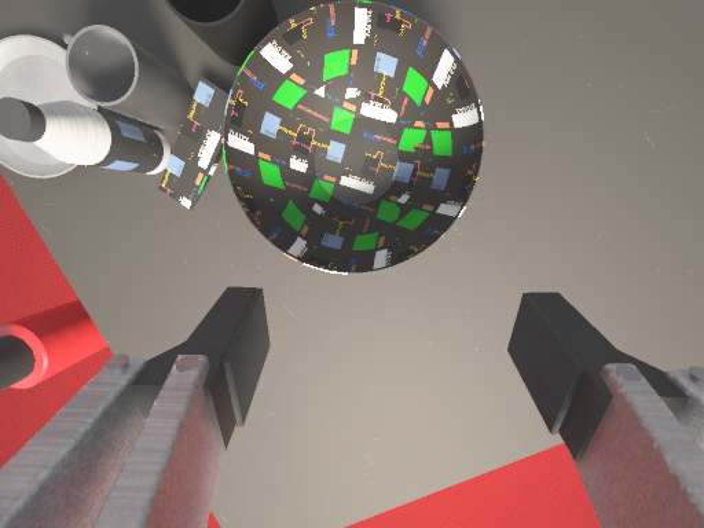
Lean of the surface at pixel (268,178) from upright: 30 degrees
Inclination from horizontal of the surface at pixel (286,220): 63 degrees
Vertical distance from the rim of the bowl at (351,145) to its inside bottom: 113 millimeters
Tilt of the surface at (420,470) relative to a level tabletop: 0 degrees
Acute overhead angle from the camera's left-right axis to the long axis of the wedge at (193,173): 57 degrees
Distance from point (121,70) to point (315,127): 209 millimeters
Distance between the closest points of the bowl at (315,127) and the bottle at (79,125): 112 millimeters
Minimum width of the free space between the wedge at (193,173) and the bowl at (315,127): 55 millimeters
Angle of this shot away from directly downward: 10 degrees
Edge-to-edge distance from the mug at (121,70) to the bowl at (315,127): 89 millimeters
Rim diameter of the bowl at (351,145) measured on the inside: 220 millimeters
